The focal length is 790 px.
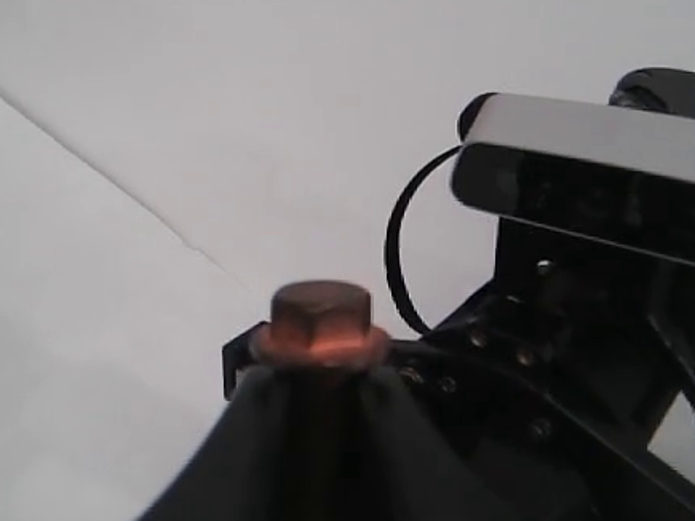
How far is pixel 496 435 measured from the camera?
191mm

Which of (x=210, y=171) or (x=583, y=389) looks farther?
(x=210, y=171)

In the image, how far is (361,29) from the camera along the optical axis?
602 mm

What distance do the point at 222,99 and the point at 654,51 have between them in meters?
0.333

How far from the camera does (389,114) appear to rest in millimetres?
626

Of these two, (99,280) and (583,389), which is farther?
(99,280)

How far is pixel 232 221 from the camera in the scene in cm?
69.8

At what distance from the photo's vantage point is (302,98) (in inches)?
25.03

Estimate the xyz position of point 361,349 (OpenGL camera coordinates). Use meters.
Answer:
(0.002, -0.012, -0.108)

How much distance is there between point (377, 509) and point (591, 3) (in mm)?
545

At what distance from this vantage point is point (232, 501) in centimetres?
8.0

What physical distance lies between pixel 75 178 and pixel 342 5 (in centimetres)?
28.5

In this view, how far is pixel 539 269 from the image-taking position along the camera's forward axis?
0.206m

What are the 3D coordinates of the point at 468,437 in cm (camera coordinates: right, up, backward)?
(2.9, -4.2, -19.4)

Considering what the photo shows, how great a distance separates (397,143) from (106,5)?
267mm

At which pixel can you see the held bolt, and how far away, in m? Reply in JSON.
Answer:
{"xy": [318, 328], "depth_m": 0.106}

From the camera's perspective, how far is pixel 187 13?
0.626m

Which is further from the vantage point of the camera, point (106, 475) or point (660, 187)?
point (106, 475)
